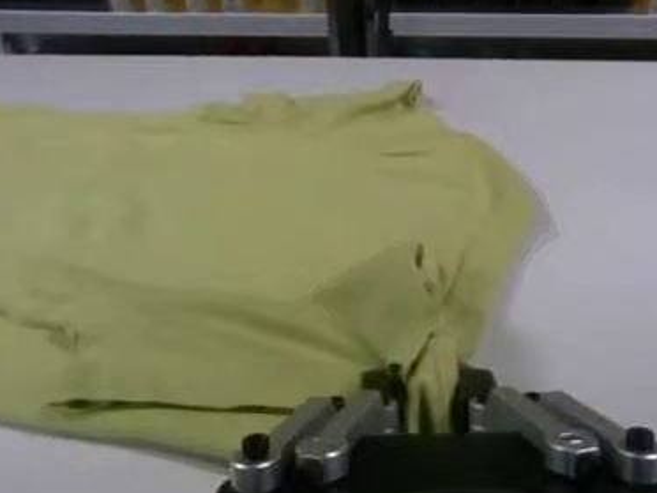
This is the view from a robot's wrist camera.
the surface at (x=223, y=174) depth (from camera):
40 centimetres
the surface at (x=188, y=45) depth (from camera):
134 centimetres
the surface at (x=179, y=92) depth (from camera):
55 centimetres
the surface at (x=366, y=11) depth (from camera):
99 centimetres
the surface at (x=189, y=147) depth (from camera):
44 centimetres
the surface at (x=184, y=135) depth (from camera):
45 centimetres
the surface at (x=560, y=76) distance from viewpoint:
53 centimetres
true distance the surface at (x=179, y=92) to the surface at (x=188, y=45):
86 centimetres
